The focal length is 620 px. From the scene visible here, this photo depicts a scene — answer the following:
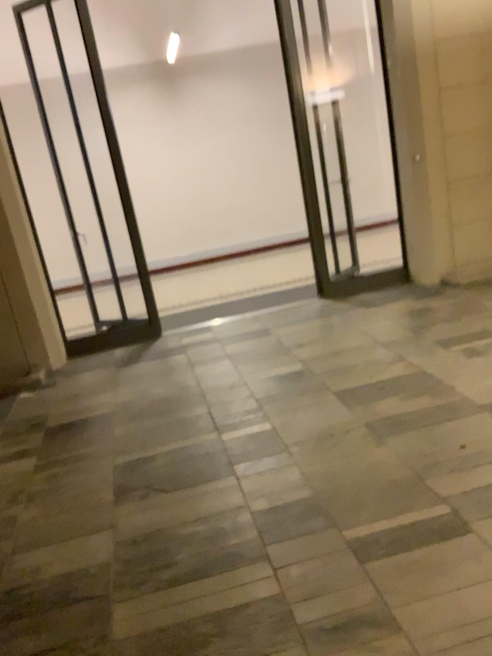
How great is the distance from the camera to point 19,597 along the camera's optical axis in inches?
94.8

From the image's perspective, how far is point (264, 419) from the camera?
3627 millimetres

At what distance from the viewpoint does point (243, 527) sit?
2.60 meters

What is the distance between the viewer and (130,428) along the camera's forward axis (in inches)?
151

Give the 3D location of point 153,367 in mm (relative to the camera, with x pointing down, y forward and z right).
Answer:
(309, 4899, -726)

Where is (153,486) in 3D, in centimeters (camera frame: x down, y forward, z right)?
(78, 307, -46)

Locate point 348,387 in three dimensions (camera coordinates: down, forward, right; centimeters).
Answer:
(37, 385, 63)

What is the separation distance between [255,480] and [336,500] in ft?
1.50

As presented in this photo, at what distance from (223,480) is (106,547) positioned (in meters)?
0.65

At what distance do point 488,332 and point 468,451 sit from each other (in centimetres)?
170

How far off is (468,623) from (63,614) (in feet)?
4.60

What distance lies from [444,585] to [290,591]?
0.52 metres

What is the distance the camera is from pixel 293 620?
2037 millimetres

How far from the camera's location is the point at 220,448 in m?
3.36

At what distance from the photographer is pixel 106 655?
204 centimetres

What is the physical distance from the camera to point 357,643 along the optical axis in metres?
1.90

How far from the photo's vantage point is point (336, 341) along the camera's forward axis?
4.74 m

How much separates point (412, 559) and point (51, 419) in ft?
9.09
